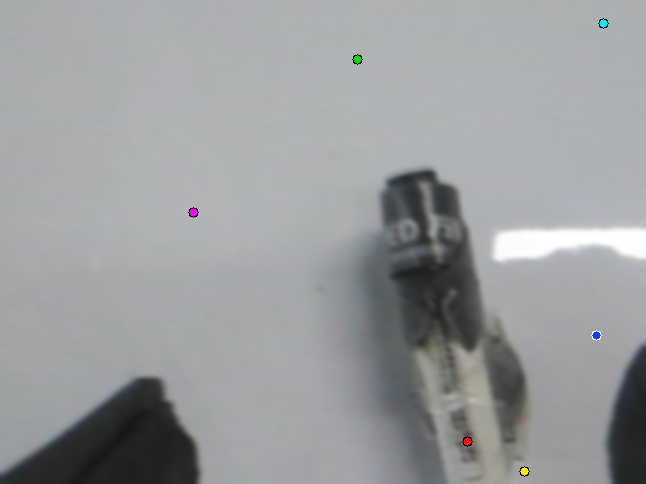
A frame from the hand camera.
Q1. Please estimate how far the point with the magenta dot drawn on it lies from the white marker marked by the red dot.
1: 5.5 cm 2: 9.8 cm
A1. 2

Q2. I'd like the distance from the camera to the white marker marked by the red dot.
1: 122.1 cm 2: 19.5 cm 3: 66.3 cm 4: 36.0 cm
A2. 2

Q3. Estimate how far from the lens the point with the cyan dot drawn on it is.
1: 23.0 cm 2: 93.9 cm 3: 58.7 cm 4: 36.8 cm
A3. 1

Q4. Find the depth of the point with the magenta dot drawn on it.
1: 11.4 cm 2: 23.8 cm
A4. 2

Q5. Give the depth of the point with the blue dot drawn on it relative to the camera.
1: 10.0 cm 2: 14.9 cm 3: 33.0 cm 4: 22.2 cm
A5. 4

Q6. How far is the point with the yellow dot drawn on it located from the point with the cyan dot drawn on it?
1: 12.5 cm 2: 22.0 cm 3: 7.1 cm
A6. 1

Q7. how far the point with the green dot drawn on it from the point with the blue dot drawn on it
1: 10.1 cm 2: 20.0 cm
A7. 1

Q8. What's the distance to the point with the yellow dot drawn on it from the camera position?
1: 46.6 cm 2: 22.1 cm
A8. 2

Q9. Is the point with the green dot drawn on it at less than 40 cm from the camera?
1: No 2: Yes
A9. 2

